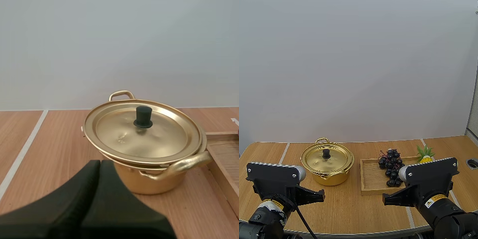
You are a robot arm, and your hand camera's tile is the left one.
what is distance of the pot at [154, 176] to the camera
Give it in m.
0.225 metres

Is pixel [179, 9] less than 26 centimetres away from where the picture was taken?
Nope

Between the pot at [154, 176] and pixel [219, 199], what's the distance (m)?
0.113 metres

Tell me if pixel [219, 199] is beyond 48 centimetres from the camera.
Nope

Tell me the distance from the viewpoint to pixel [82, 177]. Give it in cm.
9.4 centimetres

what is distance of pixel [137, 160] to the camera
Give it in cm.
22.1 centimetres

